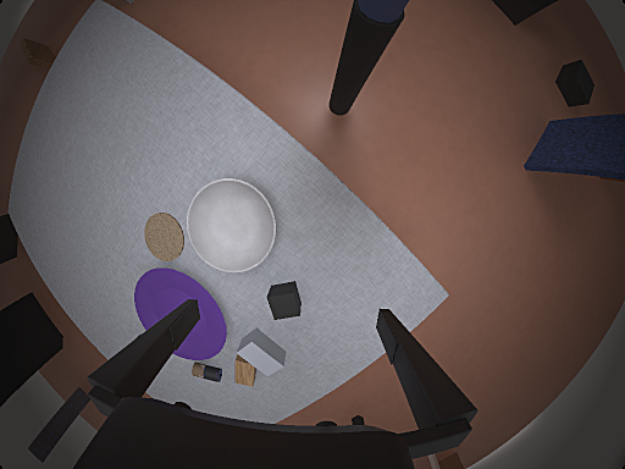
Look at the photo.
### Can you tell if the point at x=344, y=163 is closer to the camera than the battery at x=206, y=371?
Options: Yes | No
No

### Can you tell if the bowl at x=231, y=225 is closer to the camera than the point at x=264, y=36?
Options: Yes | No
Yes

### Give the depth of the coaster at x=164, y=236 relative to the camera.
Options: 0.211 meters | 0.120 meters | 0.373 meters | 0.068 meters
0.373 meters

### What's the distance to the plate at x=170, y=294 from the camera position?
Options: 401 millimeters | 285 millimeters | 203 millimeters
401 millimeters

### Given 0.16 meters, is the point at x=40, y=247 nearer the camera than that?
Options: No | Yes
No

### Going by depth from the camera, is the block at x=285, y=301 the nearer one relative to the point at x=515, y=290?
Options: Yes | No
Yes

